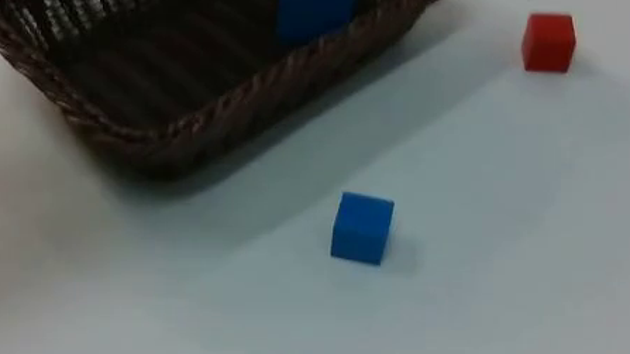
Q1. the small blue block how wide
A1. Looks like 2.9 centimetres.

